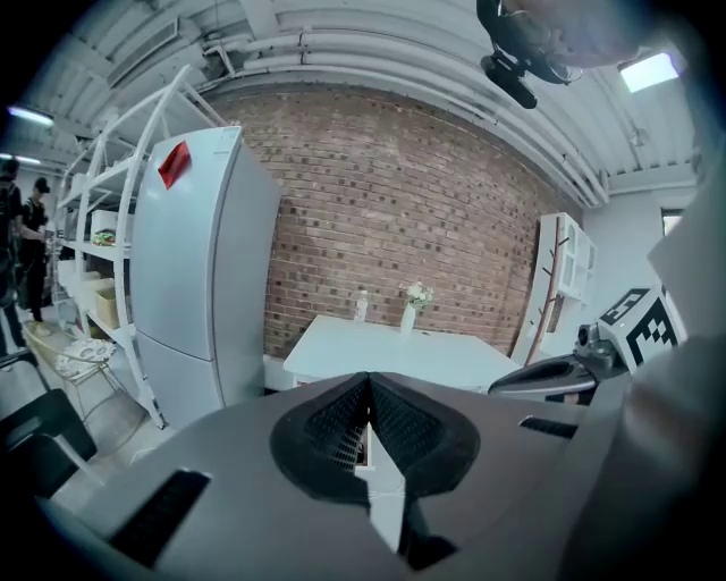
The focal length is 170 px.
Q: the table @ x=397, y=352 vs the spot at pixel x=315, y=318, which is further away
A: spot at pixel x=315, y=318
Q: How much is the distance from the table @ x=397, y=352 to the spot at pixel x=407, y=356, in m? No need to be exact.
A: 0.05
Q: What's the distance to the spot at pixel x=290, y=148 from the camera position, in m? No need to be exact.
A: 0.90
